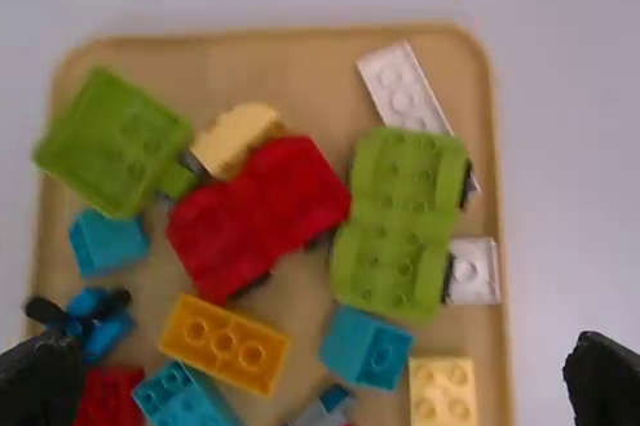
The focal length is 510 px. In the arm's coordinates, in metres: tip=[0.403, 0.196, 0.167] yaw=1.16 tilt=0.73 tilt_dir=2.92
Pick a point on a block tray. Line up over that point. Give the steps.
Block tray: at (499, 288)
Going straight down, the gripper lands at: (376, 327)
Offset right in the image: about 0.064 m
Offset up in the image: about 0.018 m
Image right, in the arm's axes = (cos(yaw), sin(yaw)) = (cos(1.16), sin(1.16)) = (0.399, 0.917)
Image up, in the arm's axes = (-sin(yaw), cos(yaw)) = (-0.917, 0.399)
Move = offset right * image right + offset up * image up = 0.064 * (0.399, 0.917) + 0.018 * (-0.917, 0.399) = (0.009, 0.066) m
New position = tip + move = (0.403, 0.196) + (0.009, 0.066) = (0.412, 0.262) m
Distance to move = sqrt(0.009^2 + 0.066^2) = 0.067 m
Lined up before the move (within 0.02 m)? 0.067 >= 0.02, so no
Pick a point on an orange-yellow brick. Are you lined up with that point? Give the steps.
Orange-yellow brick: at (225, 345)
Going straight down, the gripper lands at: (376, 327)
Offset right in the image: about -0.079 m
Offset up in the image: about -0.009 m
Image right, in the arm's axes = (cos(yaw), sin(yaw)) = (cos(1.16), sin(1.16)) = (0.399, 0.917)
Image up, in the arm's axes = (-sin(yaw), cos(yaw)) = (-0.917, 0.399)
Move = offset right * image right + offset up * image up = -0.079 * (0.399, 0.917) + (-0.009) * (-0.917, 0.399) = (-0.023, -0.076) m
New position = tip + move = (0.403, 0.196) + (-0.023, -0.076) = (0.380, 0.120) m
Distance to move = sqrt((-0.023)^2 + (-0.076)^2) = 0.079 m
Lined up (within 0.02 m)? 0.079 >= 0.02, so no
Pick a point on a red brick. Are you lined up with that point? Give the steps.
Red brick: at (105, 420)
Going straight down, the gripper lands at: (376, 327)
Offset right in the image: about -0.144 m
Offset up in the image: about -0.047 m
Image right, in the arm's axes = (cos(yaw), sin(yaw)) = (cos(1.16), sin(1.16)) = (0.399, 0.917)
Image up, in the arm's axes = (-sin(yaw), cos(yaw)) = (-0.917, 0.399)
Move = offset right * image right + offset up * image up = -0.144 * (0.399, 0.917) + (-0.047) * (-0.917, 0.399) = (-0.014, -0.151) m
New position = tip + move = (0.403, 0.196) + (-0.014, -0.151) = (0.389, 0.045) m
Distance to move = sqrt((-0.014)^2 + (-0.151)^2) = 0.152 m
Lined up (within 0.02 m)? 0.152 >= 0.02, so no
